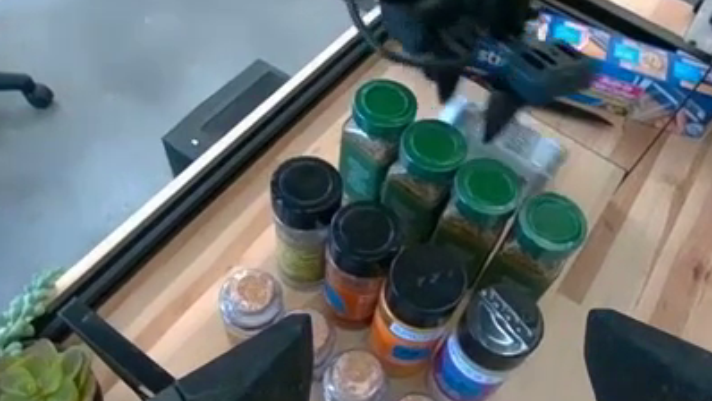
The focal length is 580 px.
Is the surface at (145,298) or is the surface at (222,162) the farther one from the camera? surface at (222,162)
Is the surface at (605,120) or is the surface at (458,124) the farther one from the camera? surface at (605,120)
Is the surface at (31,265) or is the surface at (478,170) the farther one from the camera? surface at (31,265)
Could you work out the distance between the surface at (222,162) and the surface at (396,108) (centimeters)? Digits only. 20.8
